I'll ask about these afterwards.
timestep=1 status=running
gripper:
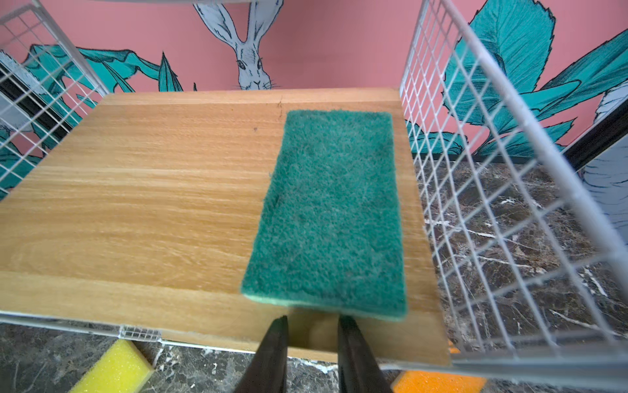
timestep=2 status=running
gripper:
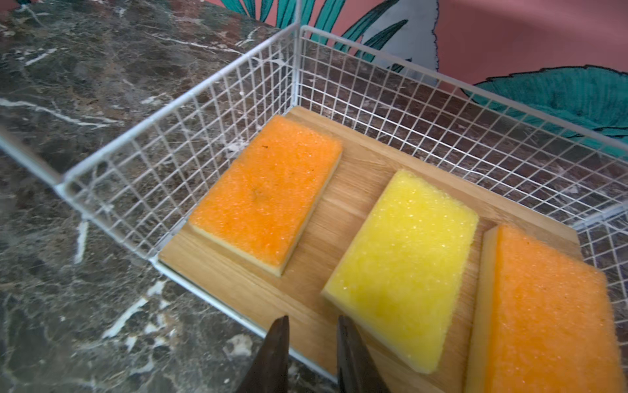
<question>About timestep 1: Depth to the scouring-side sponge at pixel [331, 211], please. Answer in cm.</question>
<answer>10.8</answer>
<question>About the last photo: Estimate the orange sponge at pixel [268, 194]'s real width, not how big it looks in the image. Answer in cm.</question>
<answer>6.9</answer>
